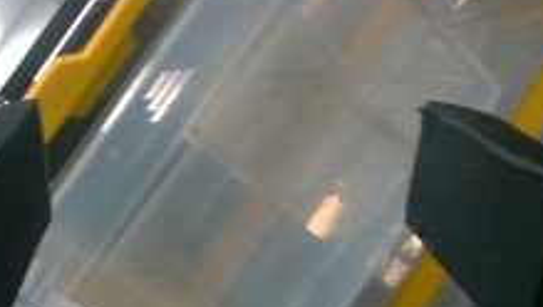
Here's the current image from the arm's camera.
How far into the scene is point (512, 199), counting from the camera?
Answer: 0.092m
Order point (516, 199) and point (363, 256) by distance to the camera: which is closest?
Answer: point (516, 199)
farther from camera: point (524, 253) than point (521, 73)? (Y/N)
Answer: N
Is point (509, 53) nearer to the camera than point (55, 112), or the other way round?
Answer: point (55, 112)
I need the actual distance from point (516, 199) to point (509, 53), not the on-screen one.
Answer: 0.217m
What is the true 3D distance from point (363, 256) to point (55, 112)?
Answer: 0.129m
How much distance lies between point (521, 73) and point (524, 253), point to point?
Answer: 0.224m
